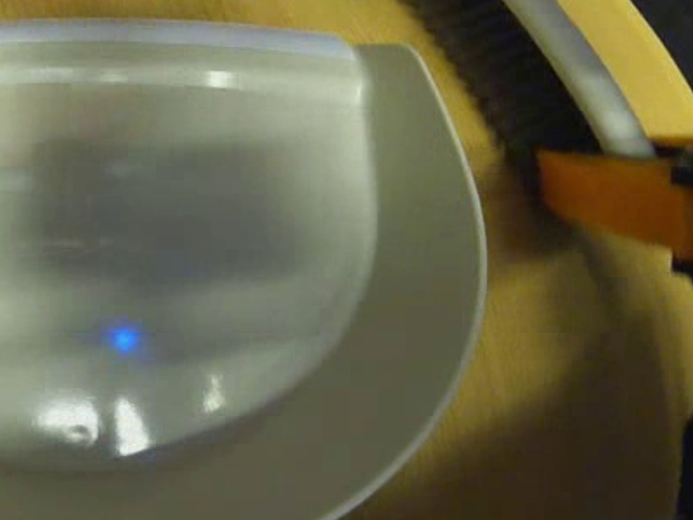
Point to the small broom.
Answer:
(531,65)

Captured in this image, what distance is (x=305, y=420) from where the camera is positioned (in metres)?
0.144

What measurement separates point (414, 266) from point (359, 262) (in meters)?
0.020

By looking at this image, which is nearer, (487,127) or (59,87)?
(59,87)

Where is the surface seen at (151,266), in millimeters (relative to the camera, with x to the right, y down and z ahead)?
(-54, 2, 147)

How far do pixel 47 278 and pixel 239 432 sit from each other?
73mm

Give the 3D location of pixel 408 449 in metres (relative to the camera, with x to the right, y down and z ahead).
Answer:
(0.017, 0.047, 0.121)

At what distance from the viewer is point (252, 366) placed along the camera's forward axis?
0.507 feet

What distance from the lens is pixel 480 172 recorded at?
0.381 meters

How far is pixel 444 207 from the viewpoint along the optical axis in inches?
6.50

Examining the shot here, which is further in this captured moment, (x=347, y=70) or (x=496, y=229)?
(x=496, y=229)

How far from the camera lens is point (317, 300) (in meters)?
0.168

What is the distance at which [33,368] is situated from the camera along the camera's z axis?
126mm

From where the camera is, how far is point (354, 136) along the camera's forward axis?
184mm

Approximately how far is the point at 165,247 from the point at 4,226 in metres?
0.046

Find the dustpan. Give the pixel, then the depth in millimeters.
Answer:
[82,248], 139 millimeters

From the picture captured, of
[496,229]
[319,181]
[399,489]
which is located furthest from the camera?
[496,229]

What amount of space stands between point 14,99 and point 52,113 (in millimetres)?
13

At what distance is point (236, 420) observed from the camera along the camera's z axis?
0.148 metres
